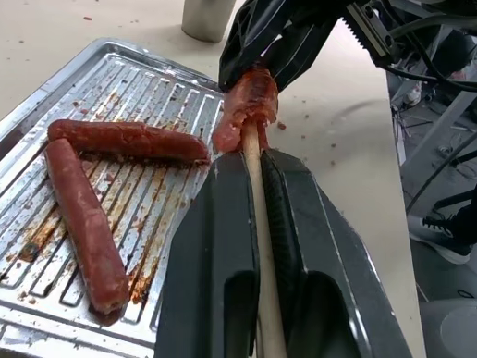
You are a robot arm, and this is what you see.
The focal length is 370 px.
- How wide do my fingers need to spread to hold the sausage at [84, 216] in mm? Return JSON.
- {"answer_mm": 17}
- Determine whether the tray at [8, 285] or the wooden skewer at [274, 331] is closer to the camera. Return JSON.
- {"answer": "wooden skewer"}
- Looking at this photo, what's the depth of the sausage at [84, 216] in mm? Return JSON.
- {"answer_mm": 164}
